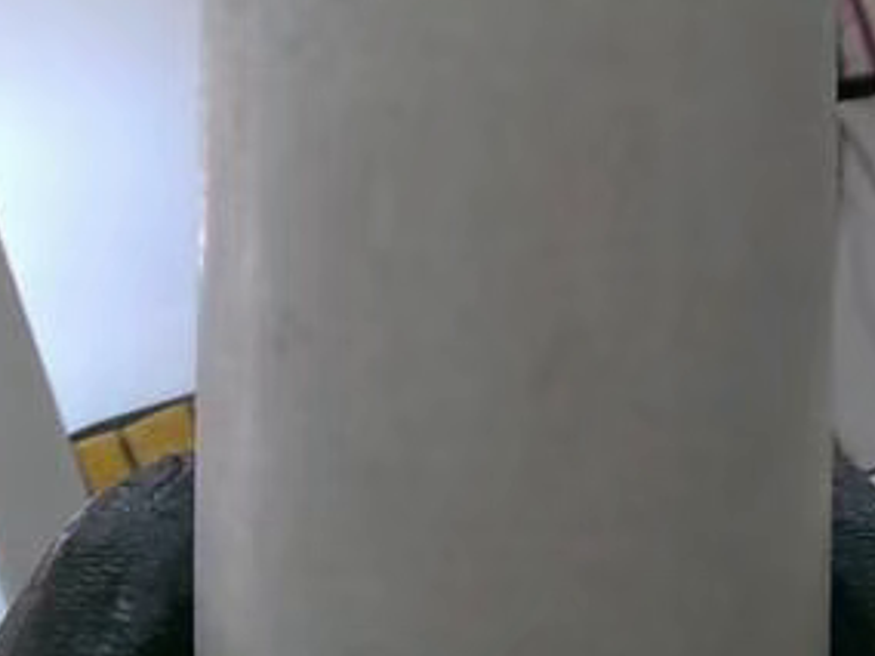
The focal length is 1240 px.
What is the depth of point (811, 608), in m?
0.062
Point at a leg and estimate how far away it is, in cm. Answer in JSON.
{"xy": [516, 364], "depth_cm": 5.5}
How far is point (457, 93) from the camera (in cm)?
5.5
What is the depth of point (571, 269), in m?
0.055
